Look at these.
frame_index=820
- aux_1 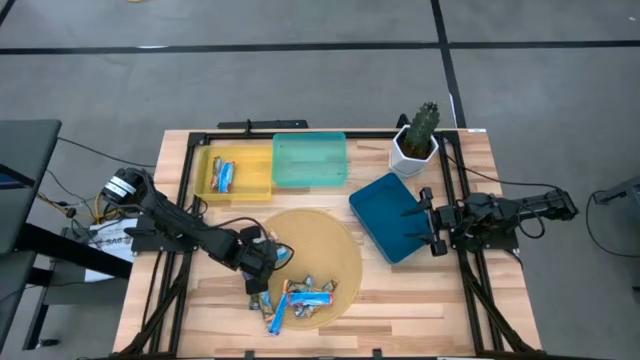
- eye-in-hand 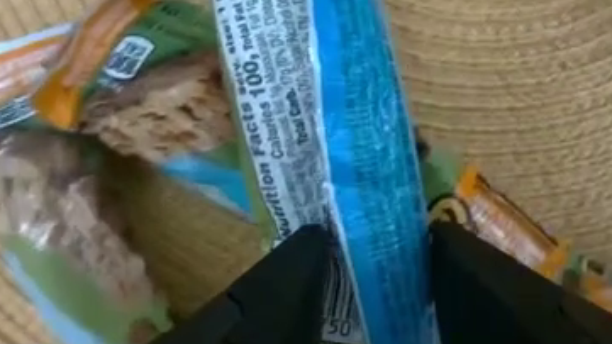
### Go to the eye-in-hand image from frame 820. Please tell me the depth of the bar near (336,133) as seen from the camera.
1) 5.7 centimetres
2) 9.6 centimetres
2)

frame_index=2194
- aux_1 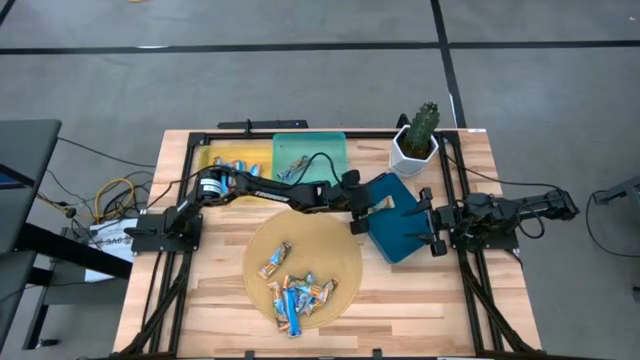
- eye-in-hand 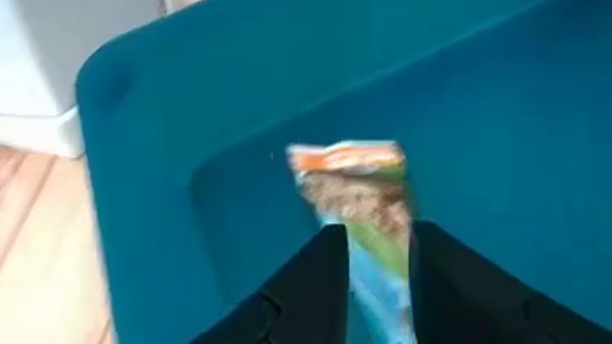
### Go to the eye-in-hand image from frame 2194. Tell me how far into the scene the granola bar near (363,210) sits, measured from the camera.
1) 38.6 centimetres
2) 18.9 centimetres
2)

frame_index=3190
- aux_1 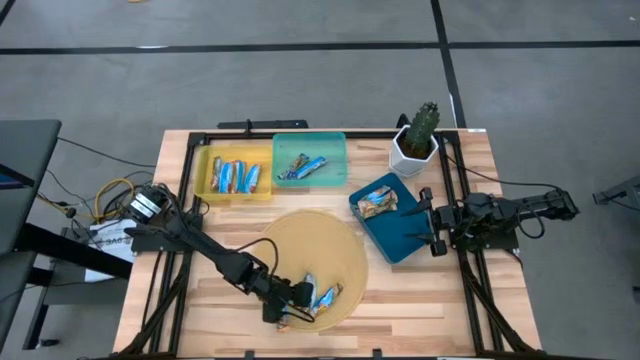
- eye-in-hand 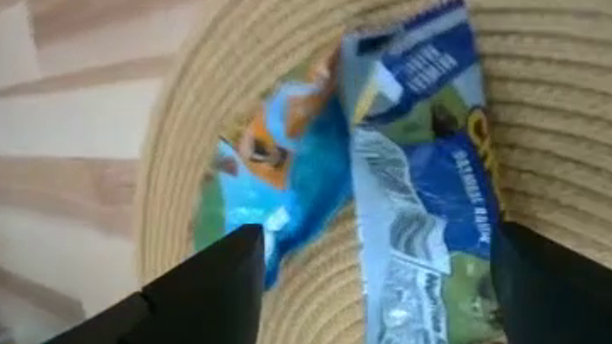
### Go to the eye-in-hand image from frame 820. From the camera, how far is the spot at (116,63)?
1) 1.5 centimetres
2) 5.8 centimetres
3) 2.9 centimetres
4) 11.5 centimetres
4)

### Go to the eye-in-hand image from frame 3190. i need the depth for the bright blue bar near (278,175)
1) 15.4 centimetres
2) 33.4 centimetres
1)

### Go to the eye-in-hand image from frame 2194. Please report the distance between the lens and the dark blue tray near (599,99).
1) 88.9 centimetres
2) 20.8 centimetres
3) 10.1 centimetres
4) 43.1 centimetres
2)

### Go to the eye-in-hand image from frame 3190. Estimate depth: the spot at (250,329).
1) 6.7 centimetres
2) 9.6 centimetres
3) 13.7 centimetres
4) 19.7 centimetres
2)

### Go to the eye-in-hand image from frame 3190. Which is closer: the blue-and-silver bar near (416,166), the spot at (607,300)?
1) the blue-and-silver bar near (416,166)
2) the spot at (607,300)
2)

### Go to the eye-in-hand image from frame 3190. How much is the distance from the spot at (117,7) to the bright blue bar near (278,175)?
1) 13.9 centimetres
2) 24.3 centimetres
1)

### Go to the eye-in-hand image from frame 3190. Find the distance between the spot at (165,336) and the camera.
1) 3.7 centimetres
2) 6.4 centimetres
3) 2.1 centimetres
2)

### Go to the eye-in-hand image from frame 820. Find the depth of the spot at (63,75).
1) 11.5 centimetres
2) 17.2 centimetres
1)

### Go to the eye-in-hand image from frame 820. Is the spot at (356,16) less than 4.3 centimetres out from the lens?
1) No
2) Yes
1)

